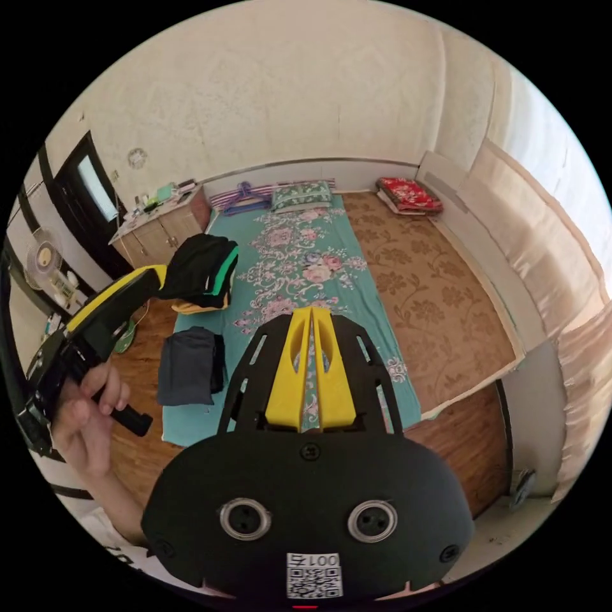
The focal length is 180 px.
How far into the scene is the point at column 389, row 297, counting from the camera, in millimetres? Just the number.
1139
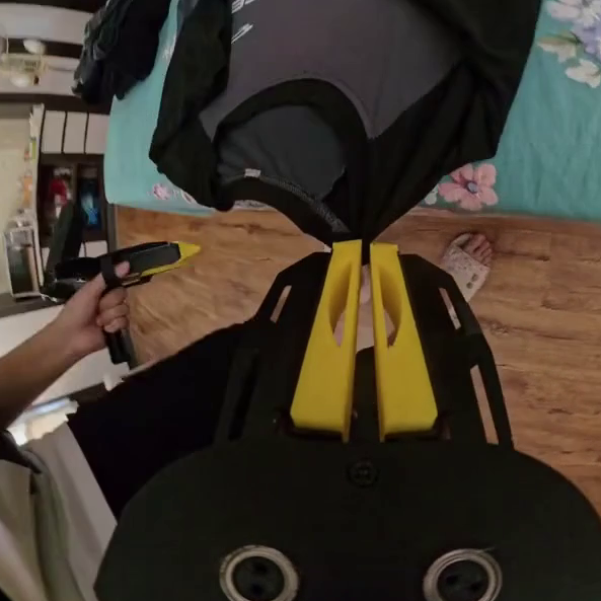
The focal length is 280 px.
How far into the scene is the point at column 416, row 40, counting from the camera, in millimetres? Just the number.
169
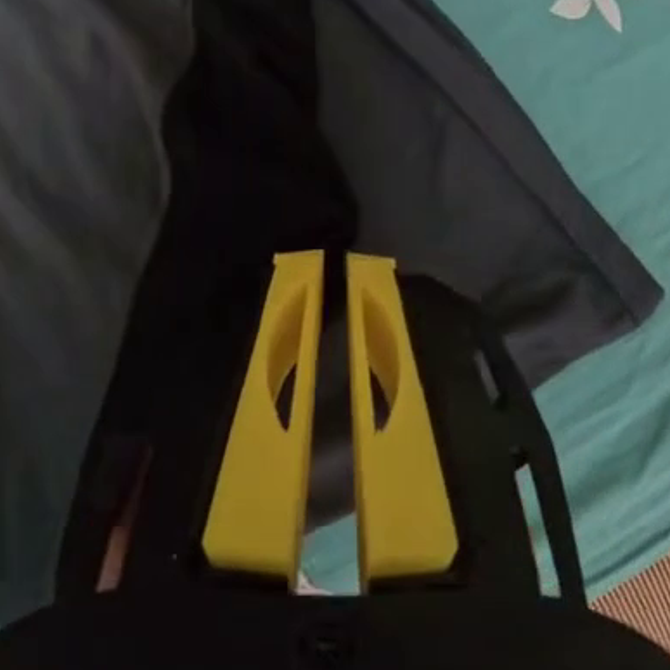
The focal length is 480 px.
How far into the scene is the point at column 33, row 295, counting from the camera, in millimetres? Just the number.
270
